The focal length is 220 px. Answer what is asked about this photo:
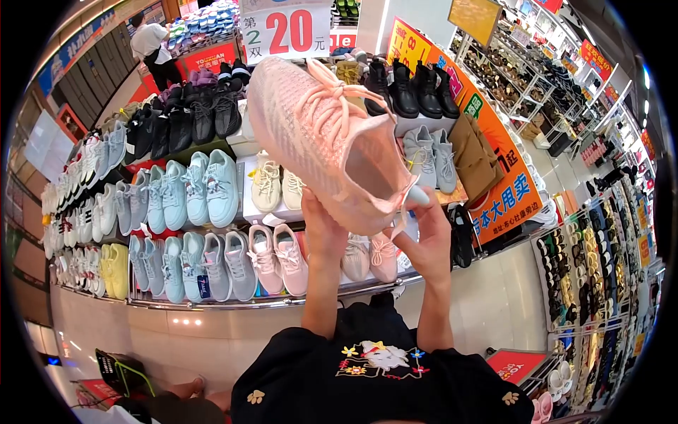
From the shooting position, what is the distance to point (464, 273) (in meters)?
1.577

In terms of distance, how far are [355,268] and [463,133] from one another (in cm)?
64.8

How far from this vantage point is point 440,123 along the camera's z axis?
2.504 feet

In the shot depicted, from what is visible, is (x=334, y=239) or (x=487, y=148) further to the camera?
(x=487, y=148)

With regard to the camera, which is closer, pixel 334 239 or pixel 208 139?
pixel 334 239

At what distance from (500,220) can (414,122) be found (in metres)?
0.495

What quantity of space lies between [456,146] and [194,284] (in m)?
1.108

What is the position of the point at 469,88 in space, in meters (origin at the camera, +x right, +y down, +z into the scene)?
(0.515, -0.479, 0.658)

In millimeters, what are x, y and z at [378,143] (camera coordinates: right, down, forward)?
(40, -67, 217)

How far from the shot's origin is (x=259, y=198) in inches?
24.75

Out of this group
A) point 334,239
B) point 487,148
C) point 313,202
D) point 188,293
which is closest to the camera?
point 313,202

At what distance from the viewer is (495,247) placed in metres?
0.683

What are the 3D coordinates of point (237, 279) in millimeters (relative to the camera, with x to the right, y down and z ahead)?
(-331, 229, 618)

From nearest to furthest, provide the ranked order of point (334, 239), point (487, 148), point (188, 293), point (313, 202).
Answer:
1. point (313, 202)
2. point (334, 239)
3. point (188, 293)
4. point (487, 148)

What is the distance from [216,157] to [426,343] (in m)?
0.810

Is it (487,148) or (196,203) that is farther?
(487,148)

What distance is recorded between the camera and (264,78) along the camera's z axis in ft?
0.607

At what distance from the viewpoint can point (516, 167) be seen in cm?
52.6

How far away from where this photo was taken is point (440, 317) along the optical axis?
0.991ft

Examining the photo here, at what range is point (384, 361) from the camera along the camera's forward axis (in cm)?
30.5

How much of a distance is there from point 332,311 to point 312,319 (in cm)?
4.2

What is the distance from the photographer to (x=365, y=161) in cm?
24.2

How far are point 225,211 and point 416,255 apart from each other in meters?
0.564
